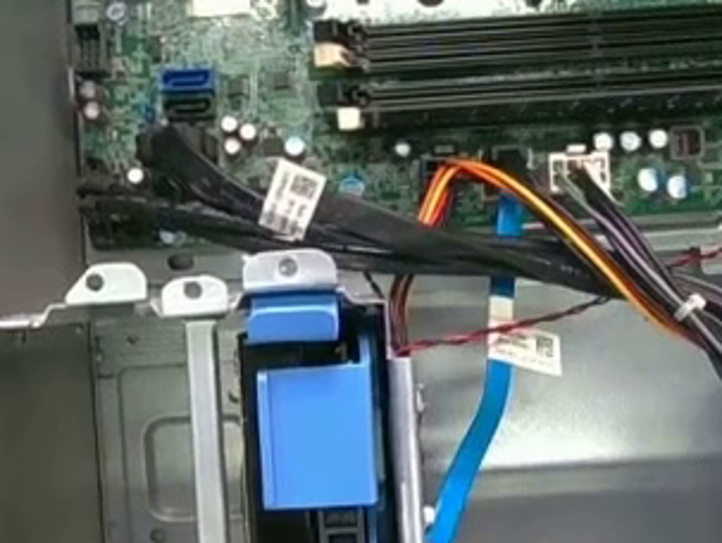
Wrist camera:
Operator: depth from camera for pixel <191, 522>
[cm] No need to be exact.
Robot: ~33 centimeters
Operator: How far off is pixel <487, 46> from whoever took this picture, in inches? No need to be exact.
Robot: ~12 inches
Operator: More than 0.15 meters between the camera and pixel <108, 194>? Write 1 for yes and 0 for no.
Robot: 1
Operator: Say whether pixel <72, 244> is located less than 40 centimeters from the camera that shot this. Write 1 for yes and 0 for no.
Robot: 1
